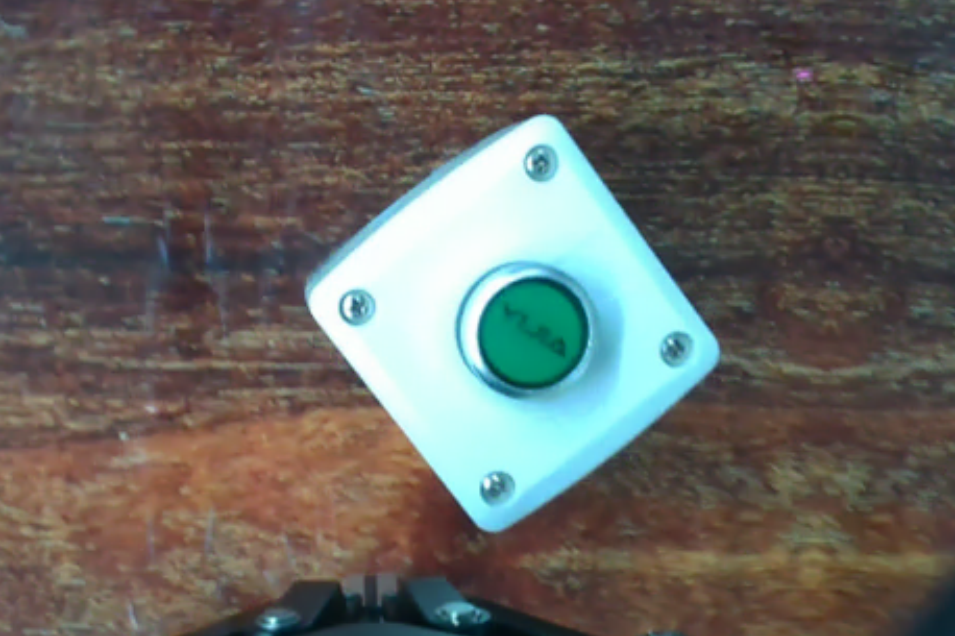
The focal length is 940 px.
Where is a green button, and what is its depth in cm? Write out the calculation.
Position in the image: (534, 318)
Opposite edges: (482, 359), (583, 308)
Size in pixels = sqrt((583 - 482)^2 + (359 - 308)^2) = 113 px
True size: about 2.4 cm
Distance from the camera = focal length * true size / size in pixels = 940 * 2.4 / 113 = 20.0 cm
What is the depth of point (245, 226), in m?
0.275
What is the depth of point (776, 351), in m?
0.293
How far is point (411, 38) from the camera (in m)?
0.274
